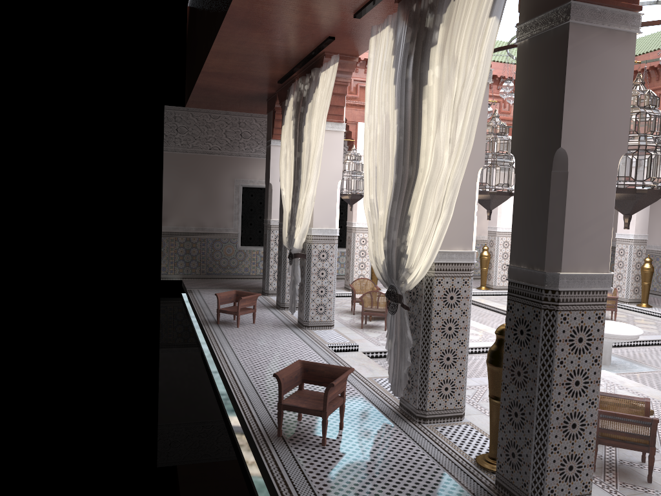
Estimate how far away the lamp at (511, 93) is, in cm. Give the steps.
Edge pixels: (515, 56), (508, 103)
Physical span ~ 36.4 cm
Span in pixels = sqrt((515 - 508)**2 + (103 - 56)**2) = 48 px
Focal length ~ 570 px
Distance = focal length * physical span / span in pixels = 570 * 36.4 / 48 = 432.2 cm
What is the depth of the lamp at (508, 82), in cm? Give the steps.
Edge pixels: (509, 50), (507, 102)
Physical span ~ 38.4 cm
Span in pixels = sqrt((509 - 507)**2 + (102 - 50)**2) = 52 px
Distance = focal length * physical span / span in pixels = 570 * 38.4 / 52 = 420.9 cm
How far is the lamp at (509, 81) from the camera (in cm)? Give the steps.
Edge pixels: (515, 35), (505, 99)
Physical span ~ 45.1 cm
Span in pixels = sqrt((515 - 505)**2 + (99 - 35)**2) = 65 px
Distance = focal length * physical span / span in pixels = 570 * 45.1 / 65 = 395.5 cm
